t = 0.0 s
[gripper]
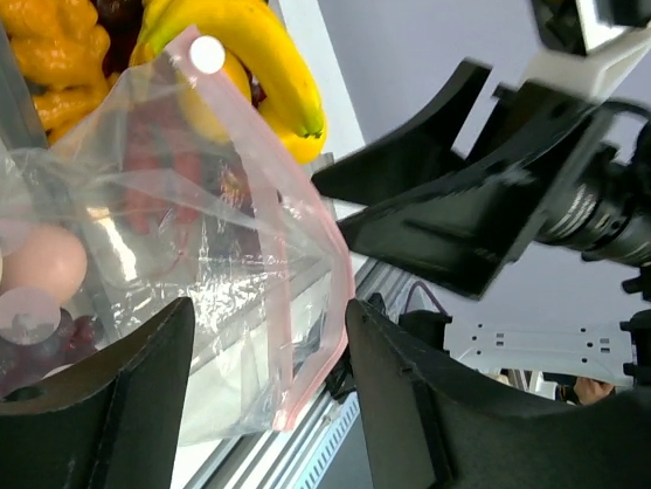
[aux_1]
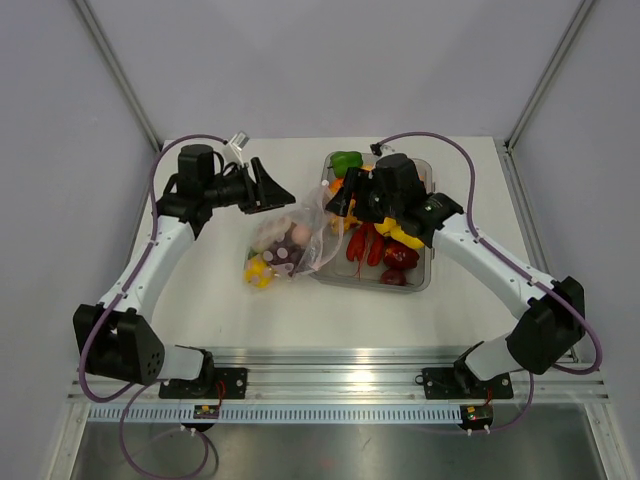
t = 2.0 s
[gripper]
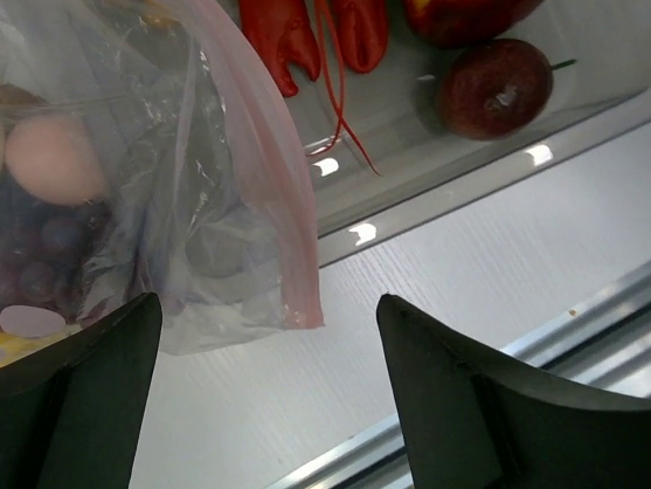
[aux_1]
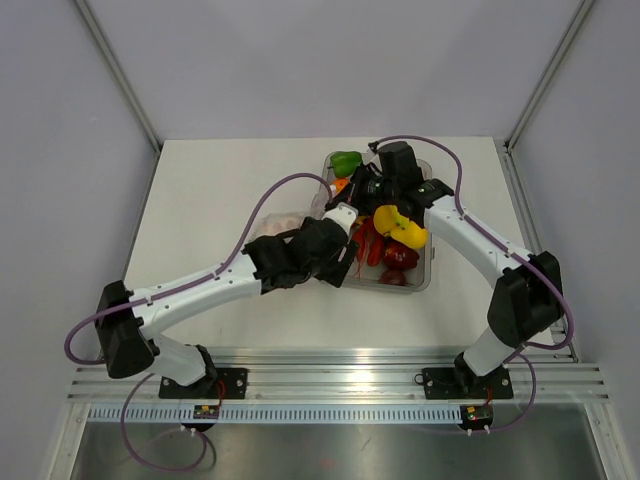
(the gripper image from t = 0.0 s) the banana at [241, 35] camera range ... 37 cm.
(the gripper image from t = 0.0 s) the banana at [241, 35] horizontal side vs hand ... Left.
